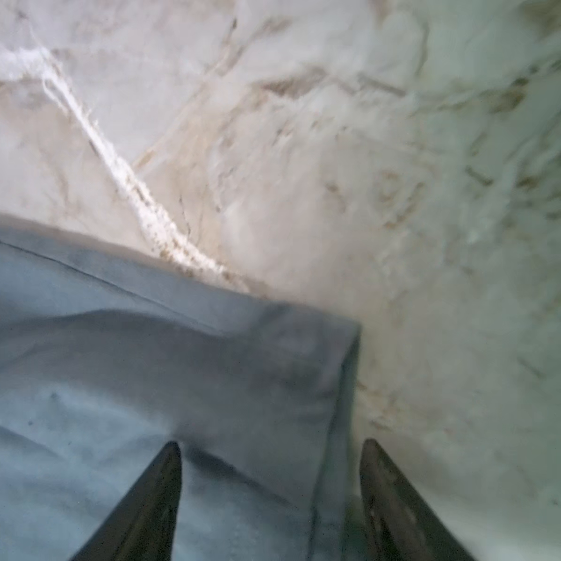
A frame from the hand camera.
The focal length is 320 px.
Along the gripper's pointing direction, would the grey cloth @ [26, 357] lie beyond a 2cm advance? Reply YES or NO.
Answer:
YES
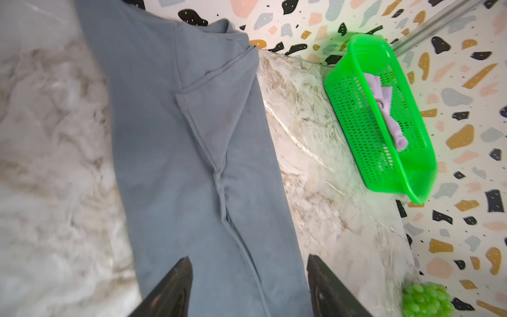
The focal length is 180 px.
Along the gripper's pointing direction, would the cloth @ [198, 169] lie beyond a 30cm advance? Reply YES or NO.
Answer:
NO
